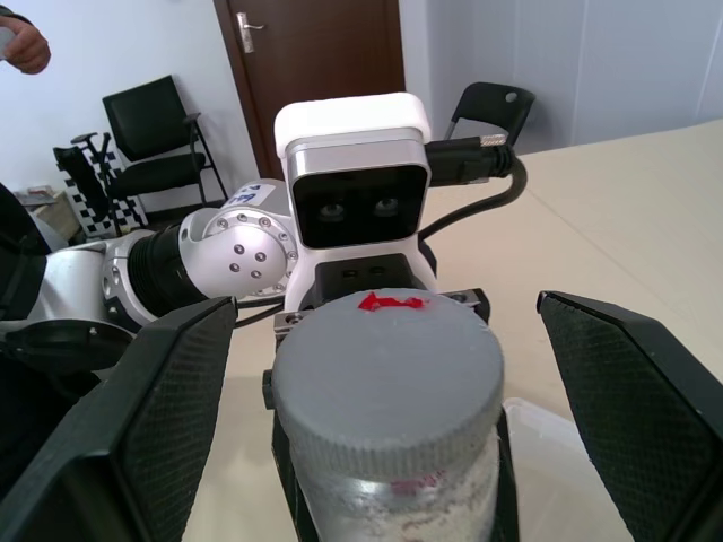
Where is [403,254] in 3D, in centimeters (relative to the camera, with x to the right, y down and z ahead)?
(1.8, -0.4, 16.2)

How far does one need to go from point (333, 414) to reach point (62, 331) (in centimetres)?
23.5

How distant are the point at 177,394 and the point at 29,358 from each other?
9.45 inches

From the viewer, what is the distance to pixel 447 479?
2.86 inches

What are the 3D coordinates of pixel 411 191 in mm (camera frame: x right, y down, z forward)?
(17, -23, 136)

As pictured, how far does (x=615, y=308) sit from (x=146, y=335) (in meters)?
0.083

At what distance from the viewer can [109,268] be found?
0.262m

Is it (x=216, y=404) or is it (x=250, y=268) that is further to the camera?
(x=250, y=268)

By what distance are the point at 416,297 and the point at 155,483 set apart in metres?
0.061

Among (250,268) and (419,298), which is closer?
(419,298)

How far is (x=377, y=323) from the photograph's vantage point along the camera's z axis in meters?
0.092

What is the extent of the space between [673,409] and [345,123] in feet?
0.341

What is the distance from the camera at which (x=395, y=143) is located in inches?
5.02

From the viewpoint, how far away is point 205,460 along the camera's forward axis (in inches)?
3.13

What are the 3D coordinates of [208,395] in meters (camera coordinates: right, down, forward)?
(-0.027, 0.024, 0.081)

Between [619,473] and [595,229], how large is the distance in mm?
494

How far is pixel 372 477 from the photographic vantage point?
0.228 ft

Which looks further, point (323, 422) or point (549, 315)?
point (549, 315)

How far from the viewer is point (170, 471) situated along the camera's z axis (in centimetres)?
6.6

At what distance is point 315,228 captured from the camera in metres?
0.146

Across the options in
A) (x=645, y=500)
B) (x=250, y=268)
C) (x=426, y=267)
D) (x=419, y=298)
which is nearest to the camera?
(x=645, y=500)

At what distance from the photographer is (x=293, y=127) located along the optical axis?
131 millimetres

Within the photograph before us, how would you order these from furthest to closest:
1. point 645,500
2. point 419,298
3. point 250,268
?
point 250,268, point 419,298, point 645,500
